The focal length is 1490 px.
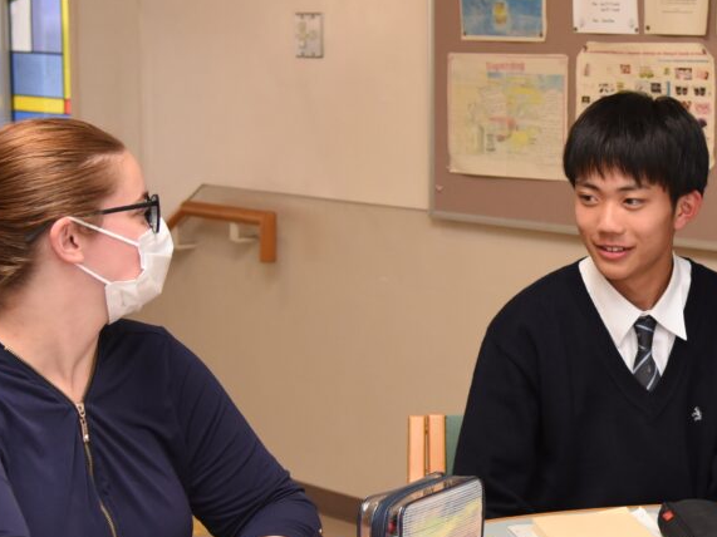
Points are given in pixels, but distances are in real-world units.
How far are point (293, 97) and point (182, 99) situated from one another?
1.73 ft

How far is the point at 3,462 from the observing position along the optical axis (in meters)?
1.63

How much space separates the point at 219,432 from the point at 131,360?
0.48 feet

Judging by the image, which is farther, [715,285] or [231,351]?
[231,351]

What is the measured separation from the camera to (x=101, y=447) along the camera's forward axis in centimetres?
175

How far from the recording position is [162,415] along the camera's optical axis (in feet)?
6.03

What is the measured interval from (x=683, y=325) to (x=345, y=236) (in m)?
2.45

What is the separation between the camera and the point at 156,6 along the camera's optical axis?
5050 millimetres

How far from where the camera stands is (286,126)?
465cm

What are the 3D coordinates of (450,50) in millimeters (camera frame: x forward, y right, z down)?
(4133, 254, -603)

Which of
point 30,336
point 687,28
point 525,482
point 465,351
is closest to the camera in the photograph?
point 30,336

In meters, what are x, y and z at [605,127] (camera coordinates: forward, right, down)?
(2.17, 0.36, -0.21)

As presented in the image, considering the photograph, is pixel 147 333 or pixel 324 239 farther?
pixel 324 239

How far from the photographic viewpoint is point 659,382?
6.90 ft

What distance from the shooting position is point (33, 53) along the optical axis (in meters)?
5.78

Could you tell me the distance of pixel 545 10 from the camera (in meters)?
3.89

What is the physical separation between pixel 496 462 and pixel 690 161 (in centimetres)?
54

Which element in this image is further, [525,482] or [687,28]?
[687,28]

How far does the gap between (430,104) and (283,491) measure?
245cm

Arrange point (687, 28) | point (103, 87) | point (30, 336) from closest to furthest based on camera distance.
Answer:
point (30, 336), point (687, 28), point (103, 87)

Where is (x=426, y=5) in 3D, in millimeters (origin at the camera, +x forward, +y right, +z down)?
(4196, 190, -738)

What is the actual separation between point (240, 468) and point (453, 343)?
7.86 ft

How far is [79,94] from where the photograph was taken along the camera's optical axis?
522cm
